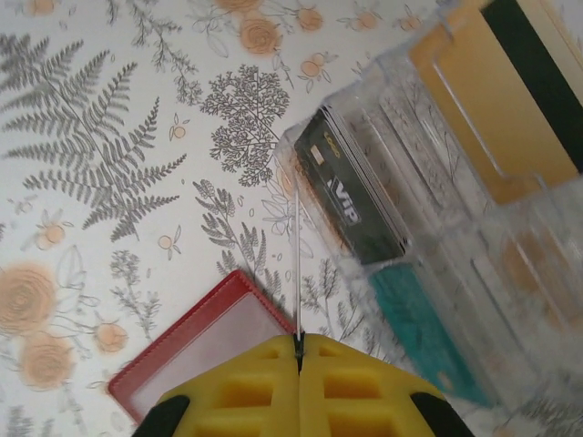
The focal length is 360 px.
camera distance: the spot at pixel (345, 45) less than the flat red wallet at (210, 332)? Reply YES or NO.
NO.

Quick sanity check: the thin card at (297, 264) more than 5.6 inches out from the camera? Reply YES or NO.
YES.

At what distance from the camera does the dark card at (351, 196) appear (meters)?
About 0.204 meters.

